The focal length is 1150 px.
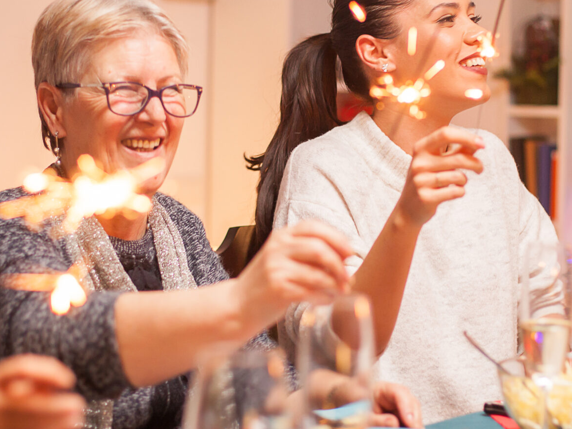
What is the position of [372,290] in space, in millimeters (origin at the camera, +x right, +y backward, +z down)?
(145, -1934, 128)

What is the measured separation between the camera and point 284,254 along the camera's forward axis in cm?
132

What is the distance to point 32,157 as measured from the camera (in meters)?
4.07

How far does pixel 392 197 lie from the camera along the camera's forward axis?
2.33 m

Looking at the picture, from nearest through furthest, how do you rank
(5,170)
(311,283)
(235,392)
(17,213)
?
1. (235,392)
2. (311,283)
3. (17,213)
4. (5,170)

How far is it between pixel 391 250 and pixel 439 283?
0.47 meters

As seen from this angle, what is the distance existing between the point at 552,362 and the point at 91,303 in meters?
0.56

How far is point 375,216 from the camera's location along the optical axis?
232cm

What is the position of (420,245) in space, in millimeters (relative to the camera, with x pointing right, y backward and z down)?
(273, -2339, 63)

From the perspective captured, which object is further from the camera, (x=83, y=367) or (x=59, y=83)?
(x=59, y=83)

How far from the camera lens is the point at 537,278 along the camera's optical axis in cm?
156

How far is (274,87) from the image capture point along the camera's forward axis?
429cm

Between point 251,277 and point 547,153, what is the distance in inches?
132

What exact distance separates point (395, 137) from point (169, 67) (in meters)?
0.69

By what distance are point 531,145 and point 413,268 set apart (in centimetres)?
239

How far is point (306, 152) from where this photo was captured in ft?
7.63

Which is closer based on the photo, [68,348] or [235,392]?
[235,392]

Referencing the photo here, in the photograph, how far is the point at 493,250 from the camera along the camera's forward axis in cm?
237

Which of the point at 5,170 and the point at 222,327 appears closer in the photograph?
the point at 222,327

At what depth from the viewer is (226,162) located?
4.43m

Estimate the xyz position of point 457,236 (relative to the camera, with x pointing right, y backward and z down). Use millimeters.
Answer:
(351, -2355, 46)

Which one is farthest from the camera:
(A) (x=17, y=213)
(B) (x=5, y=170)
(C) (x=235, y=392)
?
(B) (x=5, y=170)

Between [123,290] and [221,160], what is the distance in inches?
105
